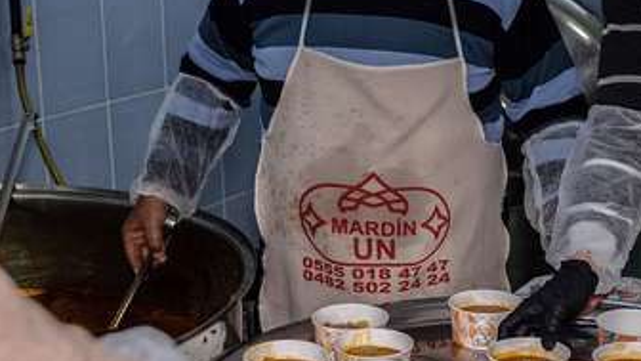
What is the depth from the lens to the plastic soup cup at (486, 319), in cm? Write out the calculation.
Opposite edges: (447, 300), (519, 300)
True size across the view ≈ 11.1 cm
Size in the image = 519 − 447 = 72 px
Focal length ≈ 1250 px
Distance = focal length × true size / size in the image = 1250 × 11.1 / 72 = 192.7 cm
